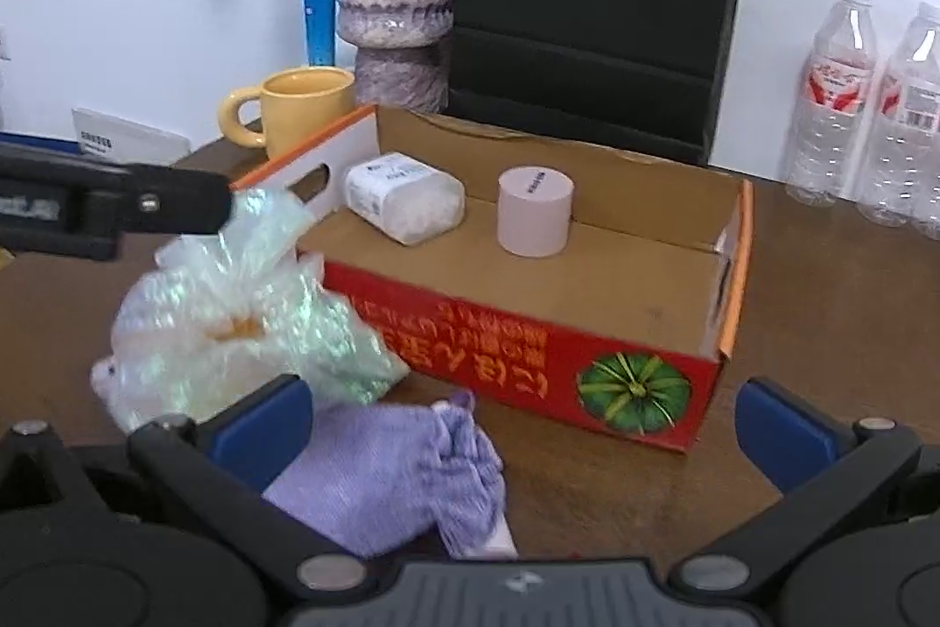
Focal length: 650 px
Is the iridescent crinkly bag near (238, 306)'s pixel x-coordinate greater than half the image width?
no

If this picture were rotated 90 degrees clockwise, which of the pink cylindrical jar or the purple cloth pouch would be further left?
the purple cloth pouch

